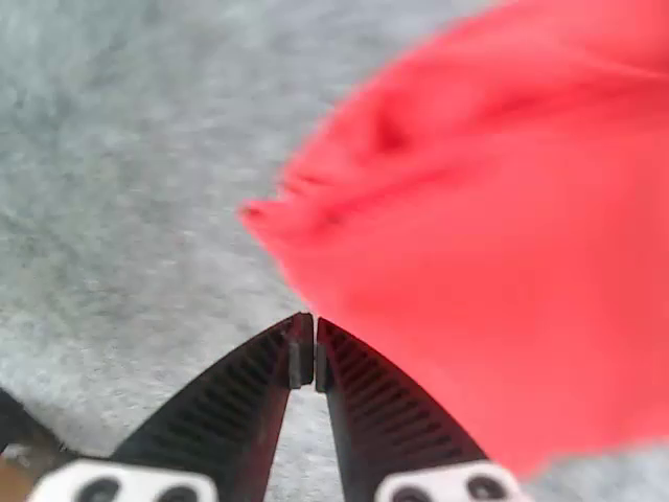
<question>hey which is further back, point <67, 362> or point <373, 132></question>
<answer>point <67, 362></answer>
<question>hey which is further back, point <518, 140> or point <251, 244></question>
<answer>point <251, 244></answer>
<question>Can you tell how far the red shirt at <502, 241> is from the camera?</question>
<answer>6.0 in</answer>
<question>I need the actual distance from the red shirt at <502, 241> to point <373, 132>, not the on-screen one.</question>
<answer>2.2 in</answer>
